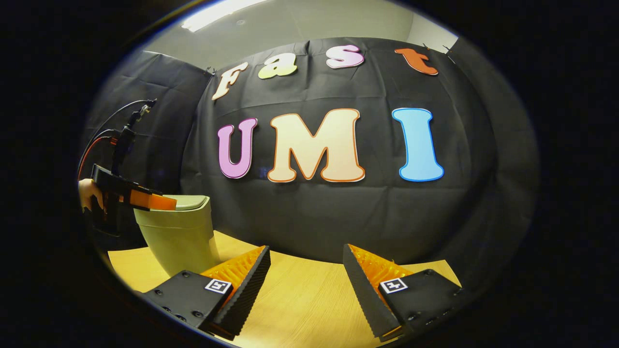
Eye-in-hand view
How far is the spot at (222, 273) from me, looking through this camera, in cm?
8.7
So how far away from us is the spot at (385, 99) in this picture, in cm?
43.6
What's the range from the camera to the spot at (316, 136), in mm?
521
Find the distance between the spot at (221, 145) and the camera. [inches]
27.5
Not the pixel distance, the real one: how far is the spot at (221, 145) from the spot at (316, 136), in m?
0.503
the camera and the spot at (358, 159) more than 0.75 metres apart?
Nope
